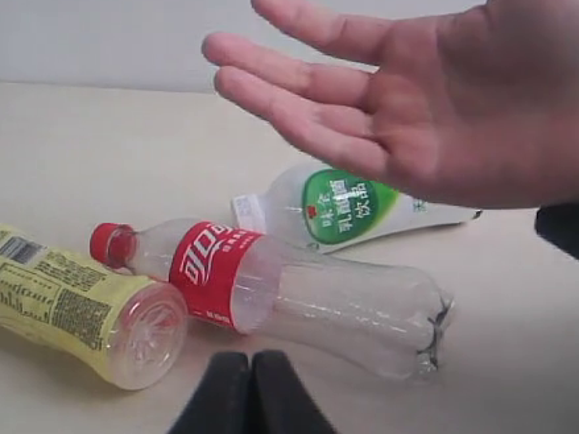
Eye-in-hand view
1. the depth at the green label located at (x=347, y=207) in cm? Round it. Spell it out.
forty-four centimetres
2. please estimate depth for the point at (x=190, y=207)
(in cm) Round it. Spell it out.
fifty-five centimetres
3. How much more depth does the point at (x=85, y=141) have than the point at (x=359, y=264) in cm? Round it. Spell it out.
twenty-six centimetres
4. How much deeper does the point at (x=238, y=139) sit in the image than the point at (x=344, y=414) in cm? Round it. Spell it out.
twenty-nine centimetres
